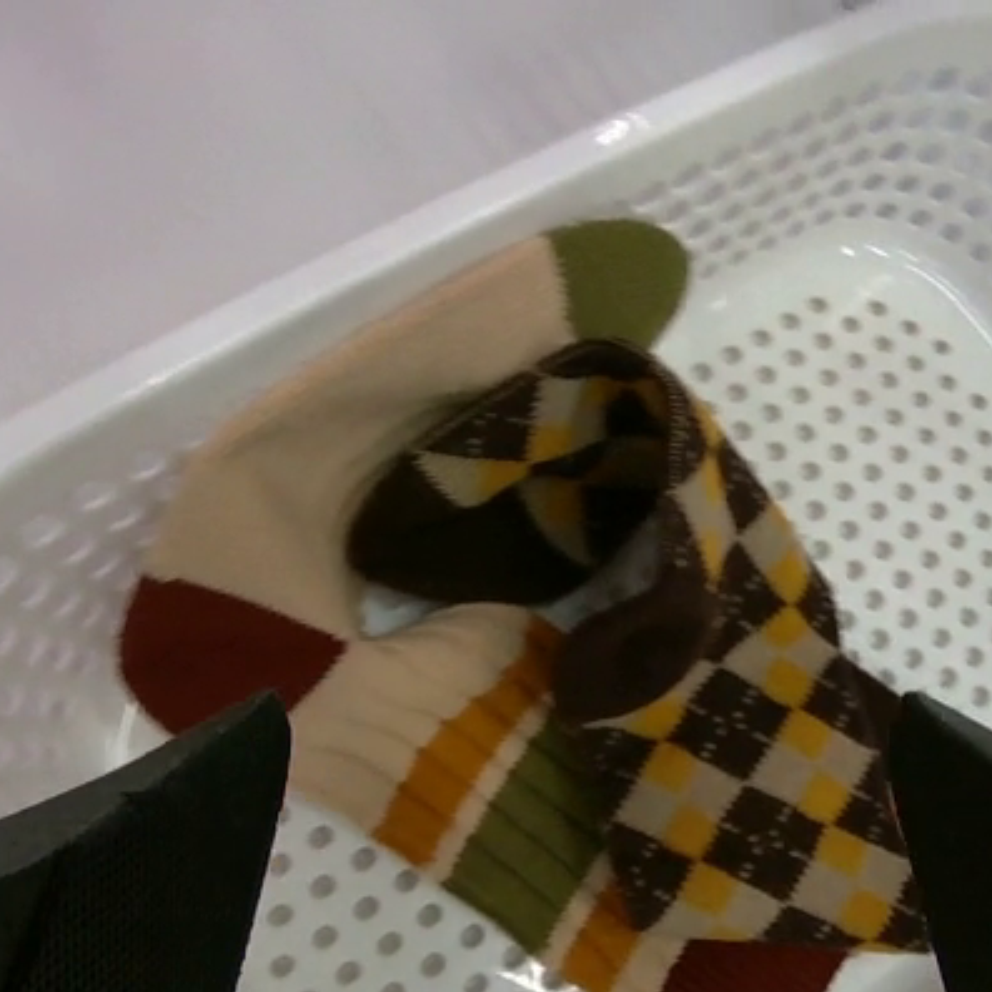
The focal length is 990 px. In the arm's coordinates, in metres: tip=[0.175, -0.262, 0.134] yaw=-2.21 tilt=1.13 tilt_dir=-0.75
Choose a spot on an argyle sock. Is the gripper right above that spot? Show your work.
Argyle sock: at (715, 700)
Spot straight below the gripper: (501, 774)
Offset right in the image ≈ 0.051 m
Offset up in the image ≈ 0.018 m
Image right, in the arm's axes = (cos(yaw), sin(yaw)) = (cos(-2.21), sin(-2.21)) = (-0.597, -0.803)
Image up, in the arm's axes = (-sin(yaw), cos(yaw)) = (0.803, -0.597)
Move = offset right · image right + offset up · image up = 0.051 · (-0.597, -0.803) + 0.018 · (0.803, -0.597) = (-0.016, -0.052) m
Target = tip + move = (0.175, -0.262) + (-0.016, -0.052) = (0.159, -0.314) m
Distance to move = √((-0.016)² + (-0.052)²) = 0.054 m
Lined up (within 0.02 m)? 0.054 ≥ 0.02, so no
